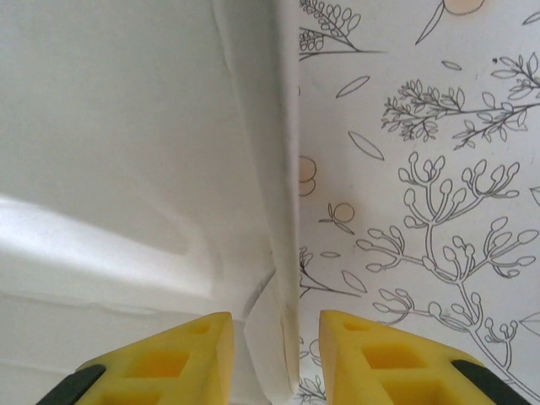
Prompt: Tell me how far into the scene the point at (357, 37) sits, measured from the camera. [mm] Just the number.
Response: 96

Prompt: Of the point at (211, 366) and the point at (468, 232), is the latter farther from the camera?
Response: Yes

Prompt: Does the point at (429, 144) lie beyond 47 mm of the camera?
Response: Yes

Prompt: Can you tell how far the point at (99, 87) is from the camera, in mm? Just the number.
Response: 111

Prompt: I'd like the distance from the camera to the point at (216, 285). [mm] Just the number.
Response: 125

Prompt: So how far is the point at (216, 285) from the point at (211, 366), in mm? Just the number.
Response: 60

